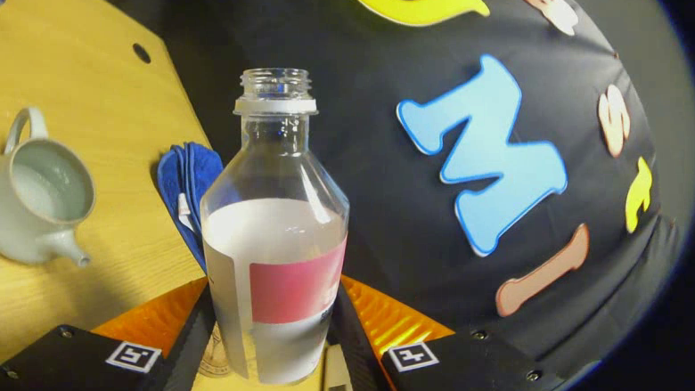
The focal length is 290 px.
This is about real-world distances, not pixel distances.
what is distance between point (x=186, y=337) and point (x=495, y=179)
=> Approximately 45 cm.
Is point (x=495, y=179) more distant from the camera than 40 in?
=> No.
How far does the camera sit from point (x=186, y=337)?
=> Approximately 7 cm.
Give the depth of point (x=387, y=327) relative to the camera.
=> Approximately 9 cm.
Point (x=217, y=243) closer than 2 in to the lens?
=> No.
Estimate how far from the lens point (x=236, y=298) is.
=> Approximately 9 cm.
